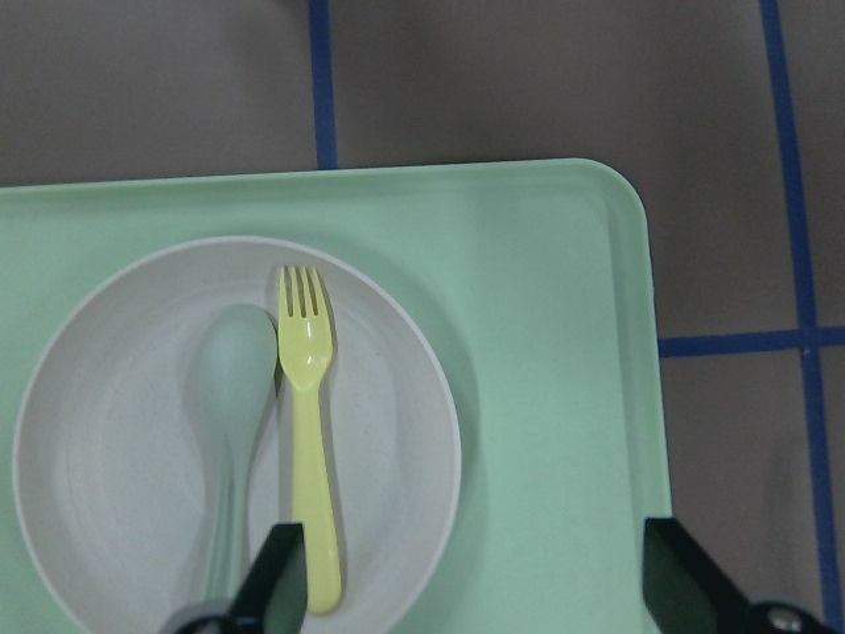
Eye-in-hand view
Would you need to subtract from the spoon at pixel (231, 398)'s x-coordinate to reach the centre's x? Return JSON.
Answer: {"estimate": "no"}
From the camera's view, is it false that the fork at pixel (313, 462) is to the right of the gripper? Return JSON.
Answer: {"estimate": "yes"}
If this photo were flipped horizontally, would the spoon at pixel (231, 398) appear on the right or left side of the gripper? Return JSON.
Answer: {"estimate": "right"}
